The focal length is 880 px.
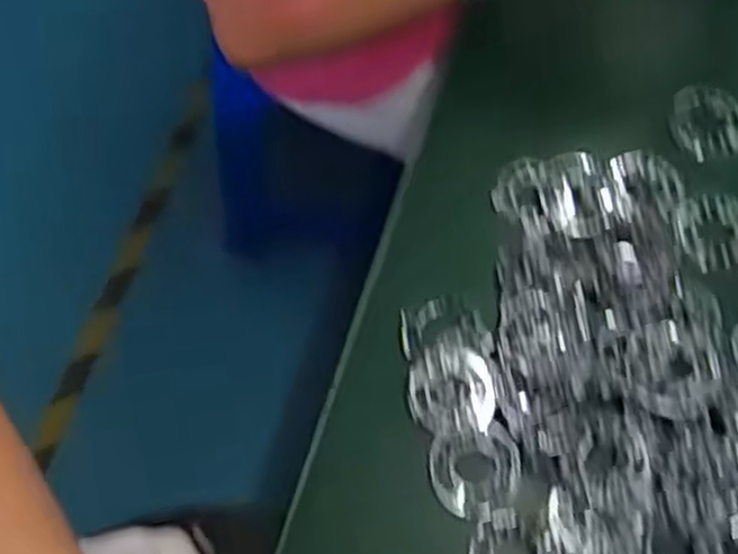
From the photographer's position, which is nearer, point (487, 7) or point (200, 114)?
point (487, 7)

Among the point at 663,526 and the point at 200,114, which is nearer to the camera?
the point at 663,526

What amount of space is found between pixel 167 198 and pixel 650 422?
4.149 feet

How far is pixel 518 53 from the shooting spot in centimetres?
73.3

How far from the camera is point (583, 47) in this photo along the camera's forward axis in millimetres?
731

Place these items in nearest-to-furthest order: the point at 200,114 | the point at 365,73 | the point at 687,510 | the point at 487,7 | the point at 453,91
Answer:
the point at 687,510
the point at 487,7
the point at 453,91
the point at 365,73
the point at 200,114

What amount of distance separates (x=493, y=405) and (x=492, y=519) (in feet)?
0.251

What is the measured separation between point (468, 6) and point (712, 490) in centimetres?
39.5

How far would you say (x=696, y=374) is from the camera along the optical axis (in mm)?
596

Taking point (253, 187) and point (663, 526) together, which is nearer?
point (663, 526)

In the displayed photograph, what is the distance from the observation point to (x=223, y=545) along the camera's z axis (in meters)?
0.607

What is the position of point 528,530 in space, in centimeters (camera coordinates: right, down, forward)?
(10.4, 16.6, 57.6)

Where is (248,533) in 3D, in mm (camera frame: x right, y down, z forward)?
(-84, 177, 608)

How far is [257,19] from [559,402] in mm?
352

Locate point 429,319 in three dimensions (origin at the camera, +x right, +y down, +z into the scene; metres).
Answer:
(0.044, 0.031, 0.645)

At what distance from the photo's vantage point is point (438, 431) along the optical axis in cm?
60.4

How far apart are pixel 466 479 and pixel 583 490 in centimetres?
7.7

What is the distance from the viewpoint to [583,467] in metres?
0.589

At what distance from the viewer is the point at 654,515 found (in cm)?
57.3

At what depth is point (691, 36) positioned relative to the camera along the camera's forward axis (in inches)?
29.46

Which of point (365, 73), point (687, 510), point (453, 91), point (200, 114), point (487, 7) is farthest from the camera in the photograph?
point (200, 114)

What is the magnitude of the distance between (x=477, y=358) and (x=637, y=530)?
15.3cm

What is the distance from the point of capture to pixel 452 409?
0.609 m
